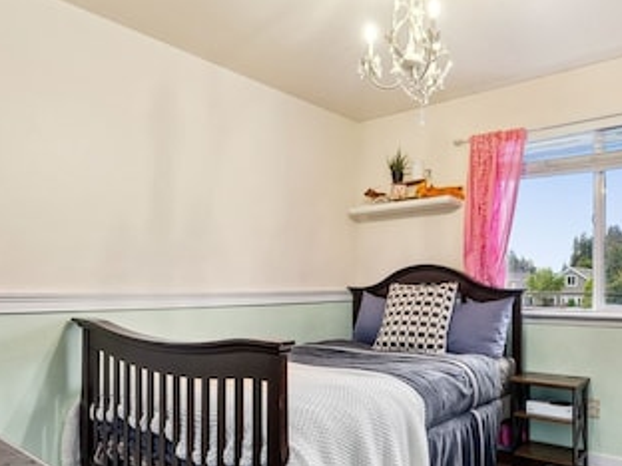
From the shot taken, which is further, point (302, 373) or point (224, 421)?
point (302, 373)

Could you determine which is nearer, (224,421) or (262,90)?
(224,421)

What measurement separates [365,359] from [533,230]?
146 centimetres

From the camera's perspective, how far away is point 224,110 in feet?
11.2

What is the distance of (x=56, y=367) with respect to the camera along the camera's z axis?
8.75 ft

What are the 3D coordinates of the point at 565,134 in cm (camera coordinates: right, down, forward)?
(160, -61, 304)

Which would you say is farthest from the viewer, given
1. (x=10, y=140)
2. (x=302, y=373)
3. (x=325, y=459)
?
(x=10, y=140)

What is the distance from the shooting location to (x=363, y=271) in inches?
162

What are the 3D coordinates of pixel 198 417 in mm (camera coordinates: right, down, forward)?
(-380, 667, 1870)

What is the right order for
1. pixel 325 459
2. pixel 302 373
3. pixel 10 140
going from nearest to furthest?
1. pixel 325 459
2. pixel 302 373
3. pixel 10 140

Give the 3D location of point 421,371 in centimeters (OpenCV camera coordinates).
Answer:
(54, 66, 231)

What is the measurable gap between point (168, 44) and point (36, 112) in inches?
32.3

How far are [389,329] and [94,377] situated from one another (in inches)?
63.3

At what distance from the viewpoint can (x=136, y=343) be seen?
2.11m

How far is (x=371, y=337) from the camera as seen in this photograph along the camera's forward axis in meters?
3.39

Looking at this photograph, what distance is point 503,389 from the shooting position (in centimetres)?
275

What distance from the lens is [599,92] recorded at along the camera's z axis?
290cm

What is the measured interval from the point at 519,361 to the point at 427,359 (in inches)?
31.6

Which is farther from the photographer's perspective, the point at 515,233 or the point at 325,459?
the point at 515,233

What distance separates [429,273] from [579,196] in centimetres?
110

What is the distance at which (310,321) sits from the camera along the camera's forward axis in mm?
3795

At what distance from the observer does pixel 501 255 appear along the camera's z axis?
3110 mm

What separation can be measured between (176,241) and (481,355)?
6.11ft
